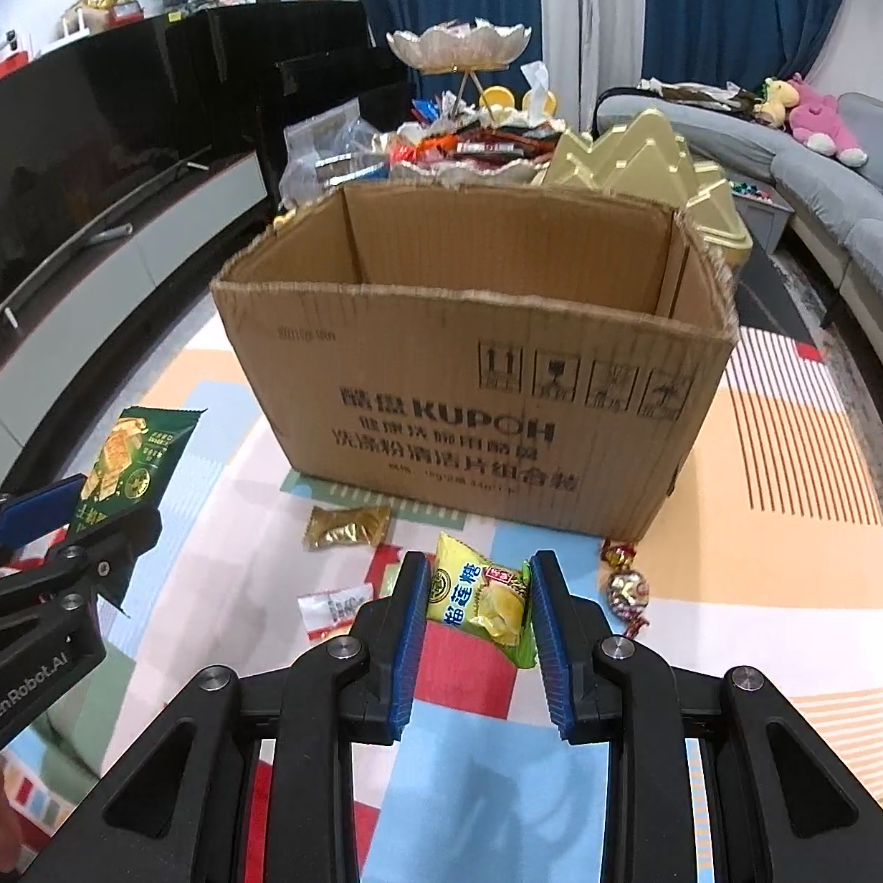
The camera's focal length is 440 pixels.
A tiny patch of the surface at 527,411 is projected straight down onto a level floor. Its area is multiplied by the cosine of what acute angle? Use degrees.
around 88°
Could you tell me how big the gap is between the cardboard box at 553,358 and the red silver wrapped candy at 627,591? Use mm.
around 19mm
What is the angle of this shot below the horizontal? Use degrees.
around 51°
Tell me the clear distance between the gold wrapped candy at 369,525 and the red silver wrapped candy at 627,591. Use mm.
around 128mm
